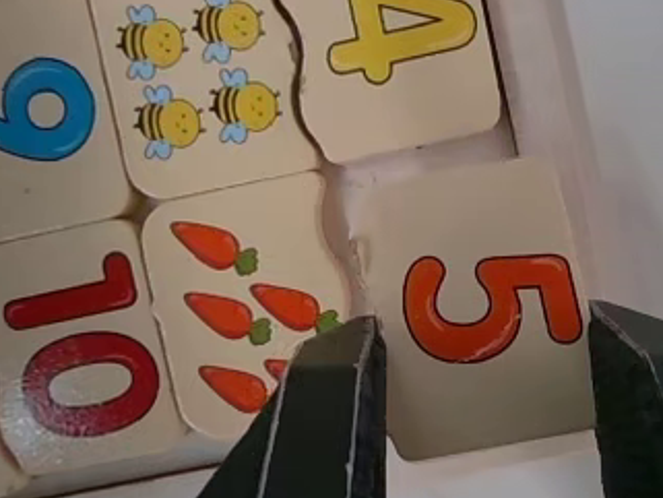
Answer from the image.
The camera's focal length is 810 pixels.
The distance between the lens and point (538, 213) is 98 mm.
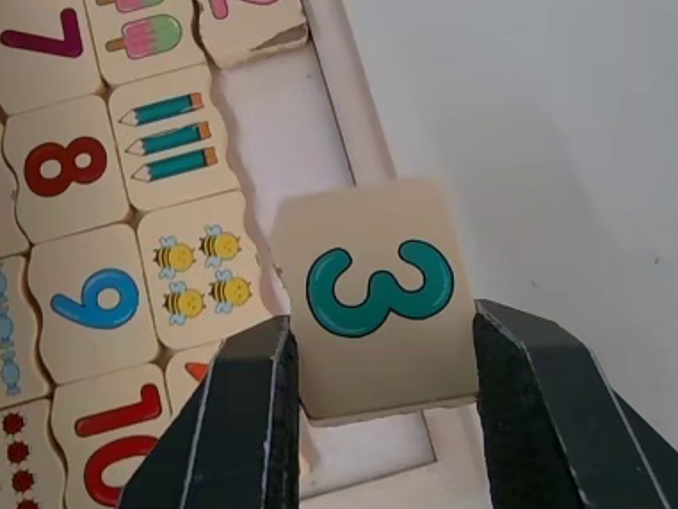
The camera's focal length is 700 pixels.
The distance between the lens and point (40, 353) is 164 mm.
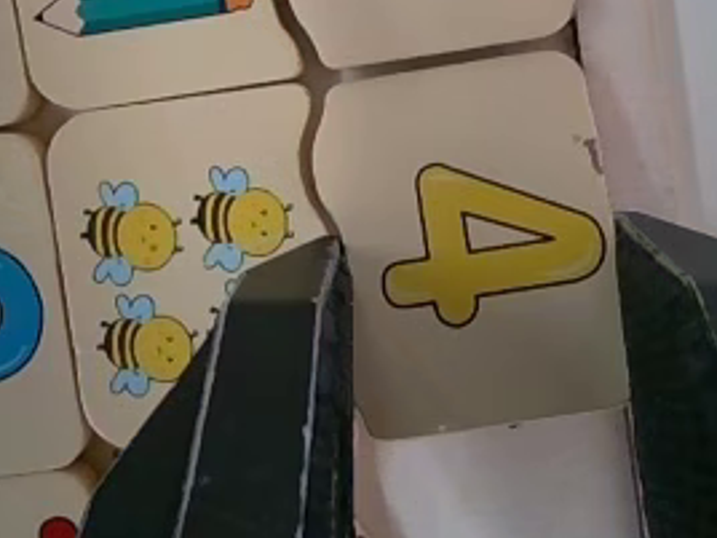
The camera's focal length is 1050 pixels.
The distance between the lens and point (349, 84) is 104 mm.
